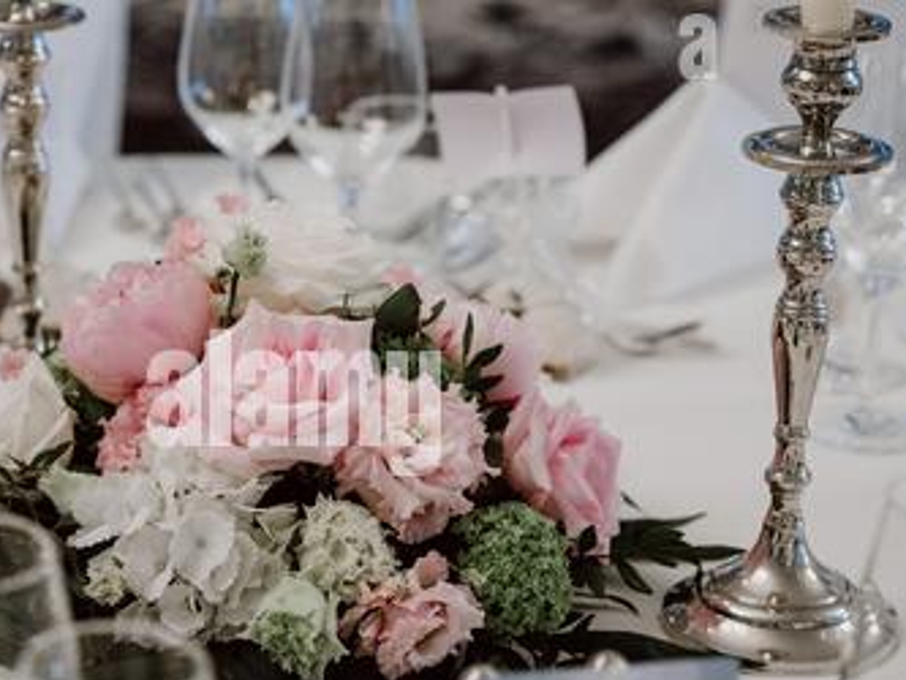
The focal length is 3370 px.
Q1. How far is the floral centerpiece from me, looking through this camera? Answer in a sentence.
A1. Looking through the camera, the floral centerpiece is about 1.55 meters away.

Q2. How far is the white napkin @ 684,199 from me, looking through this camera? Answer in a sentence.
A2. Looking through the camera, the white napkin @ 684,199 is about 2.21 meters away.

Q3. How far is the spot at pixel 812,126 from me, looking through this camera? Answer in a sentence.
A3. Looking through the camera, the spot at pixel 812,126 is about 1.54 meters away.

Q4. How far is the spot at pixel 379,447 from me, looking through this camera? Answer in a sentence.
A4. Looking through the camera, the spot at pixel 379,447 is about 1.51 meters away.

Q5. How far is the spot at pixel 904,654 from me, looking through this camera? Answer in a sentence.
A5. Looking through the camera, the spot at pixel 904,654 is about 1.19 meters away.

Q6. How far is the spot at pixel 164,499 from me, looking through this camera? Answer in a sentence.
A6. Looking through the camera, the spot at pixel 164,499 is about 1.52 meters away.

